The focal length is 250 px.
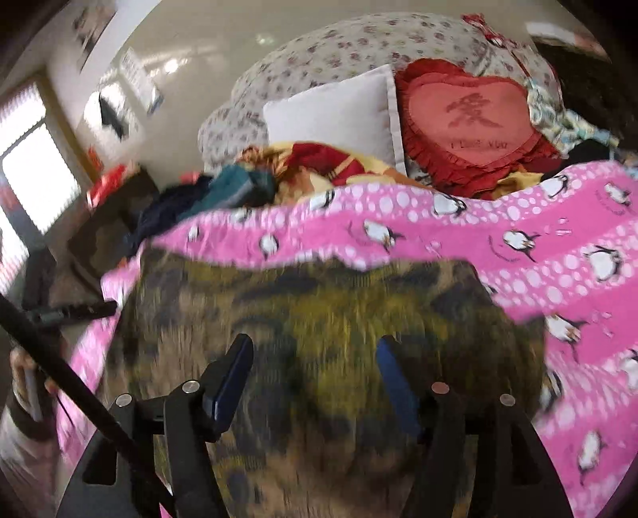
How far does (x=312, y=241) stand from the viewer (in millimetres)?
321

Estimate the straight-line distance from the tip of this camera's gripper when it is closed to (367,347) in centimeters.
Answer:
3.0

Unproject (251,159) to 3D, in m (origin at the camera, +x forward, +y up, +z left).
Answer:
(0.640, 0.334, 0.186)

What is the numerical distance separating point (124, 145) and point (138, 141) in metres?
0.210

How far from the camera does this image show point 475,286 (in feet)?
0.469

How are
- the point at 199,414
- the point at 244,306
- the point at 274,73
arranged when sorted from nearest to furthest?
the point at 199,414
the point at 244,306
the point at 274,73

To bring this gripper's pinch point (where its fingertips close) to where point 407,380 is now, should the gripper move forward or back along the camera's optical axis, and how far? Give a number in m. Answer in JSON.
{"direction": "back", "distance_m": 0.053}

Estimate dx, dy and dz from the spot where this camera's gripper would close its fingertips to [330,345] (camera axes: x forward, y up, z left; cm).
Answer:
(1.3, -0.6, -0.8)

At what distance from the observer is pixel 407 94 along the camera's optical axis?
1.523ft

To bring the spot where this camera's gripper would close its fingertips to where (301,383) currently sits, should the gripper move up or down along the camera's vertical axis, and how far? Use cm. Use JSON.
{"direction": "down", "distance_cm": 2.9}

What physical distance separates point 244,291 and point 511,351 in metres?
0.194

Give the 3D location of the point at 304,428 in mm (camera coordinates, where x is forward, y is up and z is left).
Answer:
(126, -92, 6)

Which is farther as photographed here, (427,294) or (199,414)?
(427,294)

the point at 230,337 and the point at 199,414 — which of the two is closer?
the point at 199,414

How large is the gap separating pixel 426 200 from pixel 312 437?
11.51 inches

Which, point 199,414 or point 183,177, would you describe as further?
point 183,177

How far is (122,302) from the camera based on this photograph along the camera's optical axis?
0.335 meters

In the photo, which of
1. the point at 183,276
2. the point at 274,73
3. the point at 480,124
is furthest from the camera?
the point at 274,73

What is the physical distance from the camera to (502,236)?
0.239 m

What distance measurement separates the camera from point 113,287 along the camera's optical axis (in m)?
0.371

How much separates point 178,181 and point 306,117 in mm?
1310

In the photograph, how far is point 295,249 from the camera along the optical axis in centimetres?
33.4

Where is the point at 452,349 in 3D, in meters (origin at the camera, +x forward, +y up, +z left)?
(0.109, -0.039, -0.071)

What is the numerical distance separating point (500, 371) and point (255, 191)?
1.825 ft

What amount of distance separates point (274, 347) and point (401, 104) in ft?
2.045

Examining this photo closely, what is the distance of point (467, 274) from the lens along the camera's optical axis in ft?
0.513

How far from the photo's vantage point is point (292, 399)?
0.134 meters
